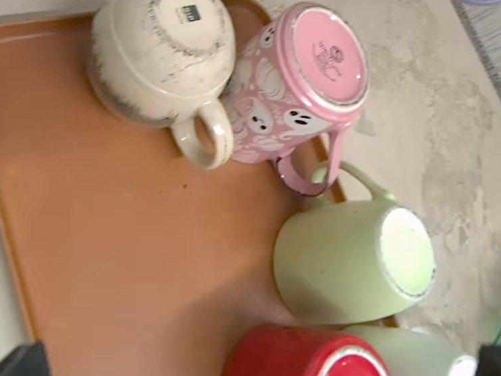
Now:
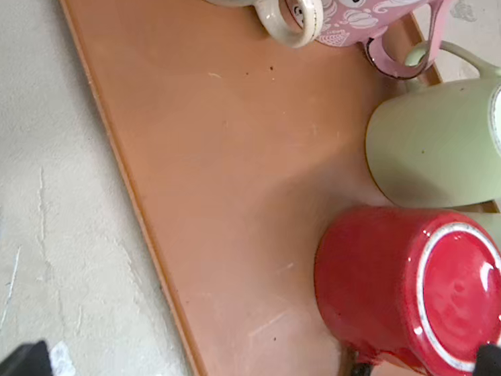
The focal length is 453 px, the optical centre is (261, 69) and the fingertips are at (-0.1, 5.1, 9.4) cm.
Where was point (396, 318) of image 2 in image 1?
out of view
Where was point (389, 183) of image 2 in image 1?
[294, 300]
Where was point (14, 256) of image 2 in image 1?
out of view
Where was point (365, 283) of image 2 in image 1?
out of view
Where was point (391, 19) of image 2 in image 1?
[297, 143]
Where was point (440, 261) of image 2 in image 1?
out of view
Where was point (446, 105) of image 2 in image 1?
[341, 227]
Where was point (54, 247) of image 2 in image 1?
out of view
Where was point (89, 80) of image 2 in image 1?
out of view
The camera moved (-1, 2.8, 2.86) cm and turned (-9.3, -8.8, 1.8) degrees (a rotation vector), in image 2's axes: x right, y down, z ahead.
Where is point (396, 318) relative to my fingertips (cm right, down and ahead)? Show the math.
In image 1: out of view, so can't triangulate
Estimated depth ≈ 23.7 cm
Right of the camera ≈ 7.2 cm
Down from the camera ≈ 12.3 cm
Offset = (right, down, depth) − fingertips = (7.2, 12.3, 23.7) − (-0.1, 5.1, 9.4) = (7.3, 7.2, 14.3) cm
Is that point where the fingertips would close? no
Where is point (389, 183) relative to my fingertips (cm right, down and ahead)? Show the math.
In image 1: (294, 300)
Lens distortion: small, but non-square pixels can throw off triangulation
Estimated depth ≈ 33.2 cm
Right of the camera ≈ 9.5 cm
Down from the camera ≈ 7.9 cm
Offset = (right, down, depth) − fingertips = (9.5, 7.9, 33.2) − (-0.1, 5.1, 9.4) = (9.6, 2.8, 23.8) cm
Is that point where the fingertips would close? no
